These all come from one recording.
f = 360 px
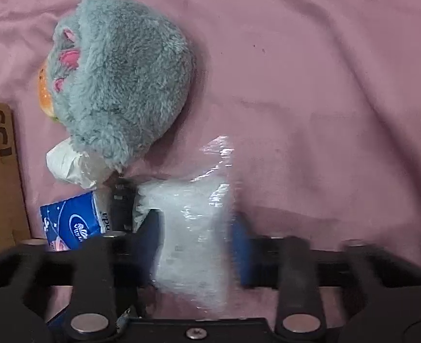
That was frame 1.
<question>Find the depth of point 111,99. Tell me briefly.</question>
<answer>173mm from the camera.</answer>
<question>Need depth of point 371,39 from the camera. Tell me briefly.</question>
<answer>The depth is 146mm.</answer>
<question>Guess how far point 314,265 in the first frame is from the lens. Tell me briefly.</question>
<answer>Point 314,265 in the first frame sits about 84mm away.</answer>
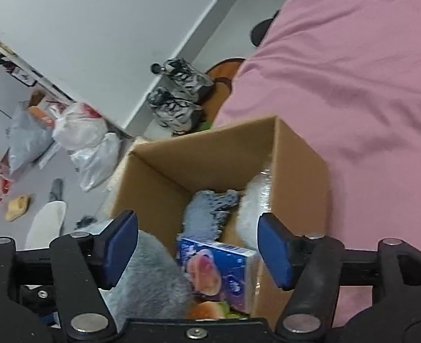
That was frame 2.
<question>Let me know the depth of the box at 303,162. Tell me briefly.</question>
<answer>The camera is 241mm from the box at 303,162.</answer>
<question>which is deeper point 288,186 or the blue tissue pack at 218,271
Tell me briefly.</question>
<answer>My answer is the blue tissue pack at 218,271.</answer>
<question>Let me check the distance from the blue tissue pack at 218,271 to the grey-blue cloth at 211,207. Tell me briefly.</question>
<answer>Estimated: 68mm.</answer>
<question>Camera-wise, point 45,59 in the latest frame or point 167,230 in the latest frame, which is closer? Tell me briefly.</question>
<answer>Point 167,230 in the latest frame.</answer>
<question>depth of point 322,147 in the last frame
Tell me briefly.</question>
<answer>The depth is 309mm.</answer>
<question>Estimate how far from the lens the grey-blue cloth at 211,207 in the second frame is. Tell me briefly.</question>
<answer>The camera is 327mm from the grey-blue cloth at 211,207 in the second frame.</answer>
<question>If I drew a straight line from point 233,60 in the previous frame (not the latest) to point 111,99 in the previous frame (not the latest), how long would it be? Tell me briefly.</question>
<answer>approx 69mm</answer>
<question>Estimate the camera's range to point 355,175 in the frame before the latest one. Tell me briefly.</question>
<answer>It's 153mm away.</answer>
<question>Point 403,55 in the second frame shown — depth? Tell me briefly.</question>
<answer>It's about 290mm away.</answer>
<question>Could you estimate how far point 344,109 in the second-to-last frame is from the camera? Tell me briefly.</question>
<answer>157mm or so.</answer>
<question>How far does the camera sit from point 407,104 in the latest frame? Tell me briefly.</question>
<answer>I'd estimate 259mm.</answer>
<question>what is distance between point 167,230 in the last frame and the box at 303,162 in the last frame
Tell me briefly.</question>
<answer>Around 157mm, point to point.</answer>
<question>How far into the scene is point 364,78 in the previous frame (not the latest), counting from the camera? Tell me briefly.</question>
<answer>Somewhere near 148mm.</answer>
